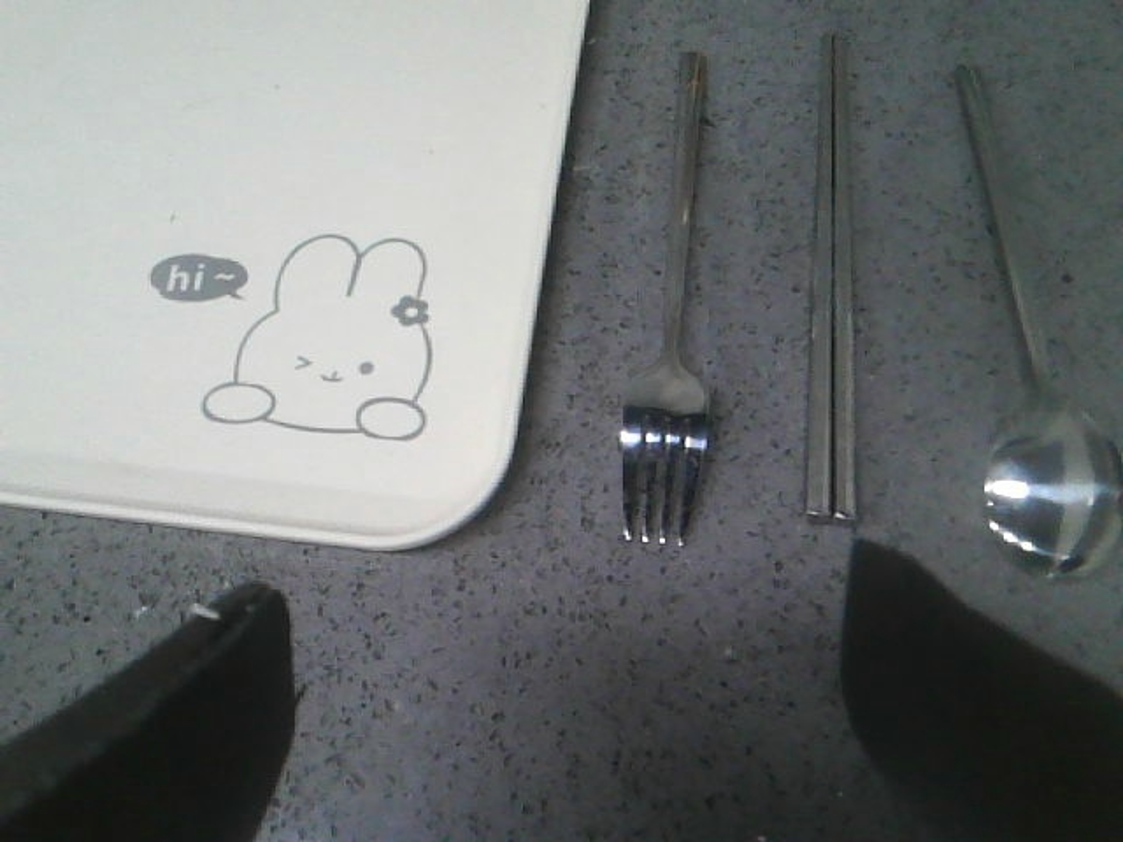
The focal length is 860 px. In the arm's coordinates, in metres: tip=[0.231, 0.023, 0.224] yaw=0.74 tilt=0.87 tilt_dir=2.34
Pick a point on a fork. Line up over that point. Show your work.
Fork: pixel (664, 434)
Going straight down, the gripper lands at: (595, 750)
Error right in the picture ~ 0.023 m
Error up in the picture ~ 0.085 m
Picture right, in the arm's axes = (cos(yaw), sin(yaw)) = (cos(0.74), sin(0.74)) = (0.738, 0.674)
Picture up, in the arm's axes = (-sin(yaw), cos(yaw)) = (-0.674, 0.738)
Move = error right * picture right + error up * picture up = 0.023 * (0.738, 0.674) + 0.085 * (-0.674, 0.738) = (-0.040, 0.078) m
Target = tip + move = (0.231, 0.023) + (-0.040, 0.078) = (0.191, 0.101) m
Distance to move = sqrt((-0.040)**2 + 0.078**2) = 0.088 m
Lined up before the move (within 0.02 m)? 0.088 >= 0.02, so no
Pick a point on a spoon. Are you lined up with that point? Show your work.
Spoon: pixel (1055, 472)
Going straight down, the gripper lands at: (595, 750)
Error right in the picture ~ 0.131 m
Error up in the picture ~ 0.070 m
Picture right, in the arm's axes = (cos(yaw), sin(yaw)) = (cos(0.74), sin(0.74)) = (0.738, 0.674)
Picture up, in the arm's axes = (-sin(yaw), cos(yaw)) = (-0.674, 0.738)
Move = error right * picture right + error up * picture up = 0.131 * (0.738, 0.674) + 0.070 * (-0.674, 0.738) = (0.049, 0.140) m
Target = tip + move = (0.231, 0.023) + (0.049, 0.140) = (0.280, 0.163) m
Distance to move = sqrt(0.049**2 + 0.140**2) = 0.148 m
Lined up (within 0.02 m)? 0.148 >= 0.02, so no
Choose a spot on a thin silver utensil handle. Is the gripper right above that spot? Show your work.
Thin silver utensil handle: pixel (692, 62)
Going straight down, the gripper lands at: (595, 750)
Error right in the picture ~ 0.044 m
Error up in the picture ~ 0.232 m
Picture right, in the arm's axes = (cos(yaw), sin(yaw)) = (cos(0.74), sin(0.74)) = (0.738, 0.674)
Picture up, in the arm's axes = (-sin(yaw), cos(yaw)) = (-0.674, 0.738)
Move = error right * picture right + error up * picture up = 0.044 * (0.738, 0.674) + 0.232 * (-0.674, 0.738) = (-0.124, 0.201) m
Target = tip + move = (0.231, 0.023) + (-0.124, 0.201) = (0.107, 0.224) m
Distance to move = sqrt((-0.124)**2 + 0.201**2) = 0.236 m
Lined up (within 0.02 m)? 0.236 >= 0.02, so no
